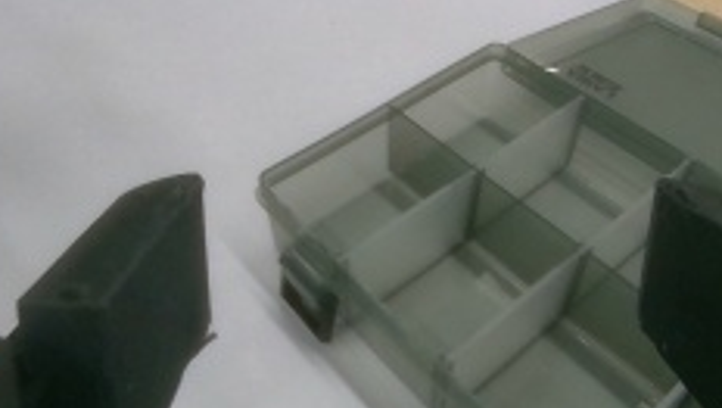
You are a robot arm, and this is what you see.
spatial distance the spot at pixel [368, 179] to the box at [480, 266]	6.0 centimeters
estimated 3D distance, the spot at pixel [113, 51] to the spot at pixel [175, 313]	31.5 centimeters
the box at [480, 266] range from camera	26.4 centimeters
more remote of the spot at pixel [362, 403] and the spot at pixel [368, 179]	The spot at pixel [368, 179]
